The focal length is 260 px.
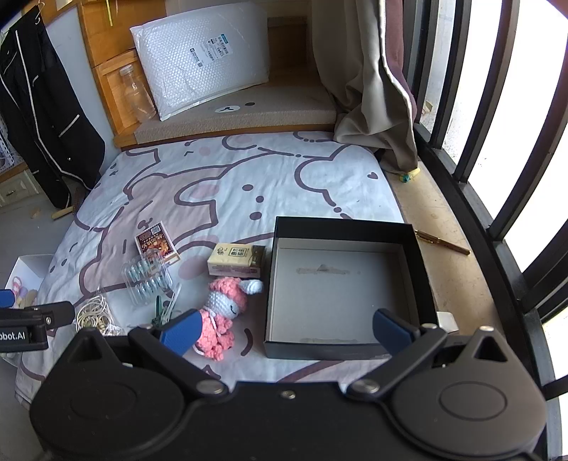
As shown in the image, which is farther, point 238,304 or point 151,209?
point 151,209

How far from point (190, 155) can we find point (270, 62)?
563 millimetres

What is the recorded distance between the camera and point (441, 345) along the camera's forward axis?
0.226 ft

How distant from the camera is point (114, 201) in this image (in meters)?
0.501

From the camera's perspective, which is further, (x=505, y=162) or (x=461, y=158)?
(x=461, y=158)

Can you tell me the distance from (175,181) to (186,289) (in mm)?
277

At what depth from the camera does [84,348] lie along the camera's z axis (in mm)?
62

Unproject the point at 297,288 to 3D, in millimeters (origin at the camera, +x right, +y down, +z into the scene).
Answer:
(14, 59, 358)

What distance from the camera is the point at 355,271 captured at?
1.218ft

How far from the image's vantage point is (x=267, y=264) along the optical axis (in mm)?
381

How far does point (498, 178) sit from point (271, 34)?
89.8 centimetres

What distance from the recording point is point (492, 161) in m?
0.348

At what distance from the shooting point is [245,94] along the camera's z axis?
2.263ft

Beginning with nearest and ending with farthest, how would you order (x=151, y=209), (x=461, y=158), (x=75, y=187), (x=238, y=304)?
(x=238, y=304), (x=461, y=158), (x=151, y=209), (x=75, y=187)

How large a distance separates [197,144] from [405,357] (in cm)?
68.2

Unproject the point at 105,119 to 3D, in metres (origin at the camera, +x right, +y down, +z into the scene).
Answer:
(-0.538, -0.375, 0.577)

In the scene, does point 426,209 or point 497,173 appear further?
point 426,209

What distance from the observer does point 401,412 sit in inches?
1.72

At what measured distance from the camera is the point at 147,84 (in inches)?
22.78

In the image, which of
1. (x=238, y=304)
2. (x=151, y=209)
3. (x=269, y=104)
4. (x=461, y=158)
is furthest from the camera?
(x=269, y=104)

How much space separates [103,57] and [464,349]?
91.2cm

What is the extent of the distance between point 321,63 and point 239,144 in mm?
396

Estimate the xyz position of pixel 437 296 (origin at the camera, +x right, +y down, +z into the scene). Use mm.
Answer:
(261, 89, 400)
